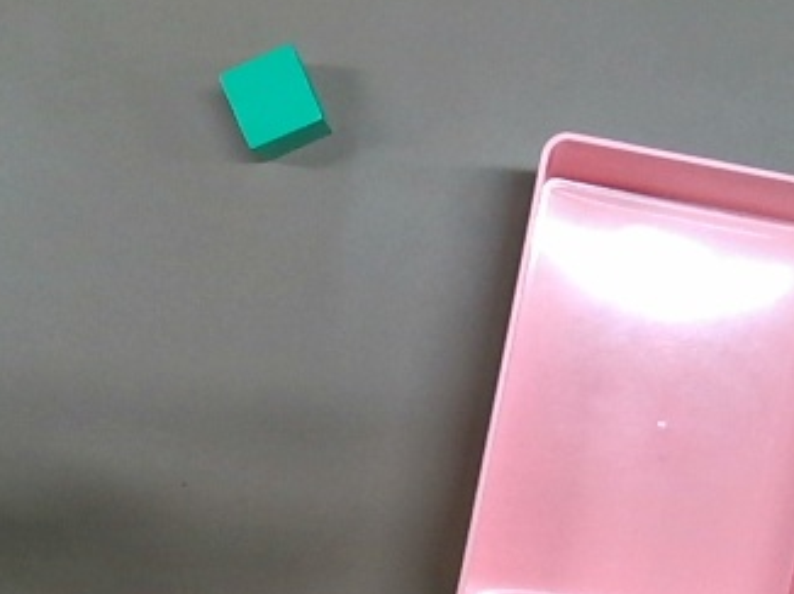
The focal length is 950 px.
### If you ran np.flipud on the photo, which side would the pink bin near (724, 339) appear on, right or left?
Right.

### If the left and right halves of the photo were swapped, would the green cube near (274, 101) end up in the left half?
No.

